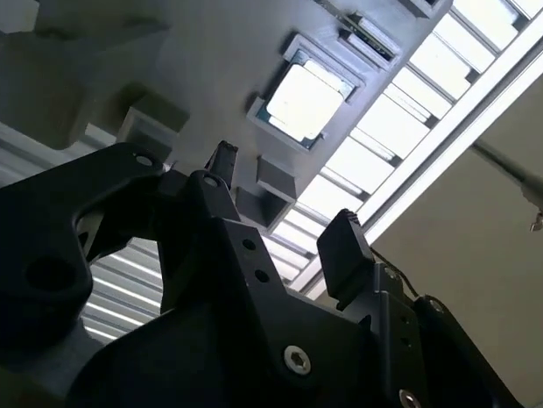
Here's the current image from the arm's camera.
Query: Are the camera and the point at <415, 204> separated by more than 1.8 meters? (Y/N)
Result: N.
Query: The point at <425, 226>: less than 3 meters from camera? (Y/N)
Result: Y.
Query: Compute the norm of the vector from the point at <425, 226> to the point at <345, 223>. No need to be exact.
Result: 1.3 meters.
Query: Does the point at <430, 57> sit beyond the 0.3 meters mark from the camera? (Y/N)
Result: N.
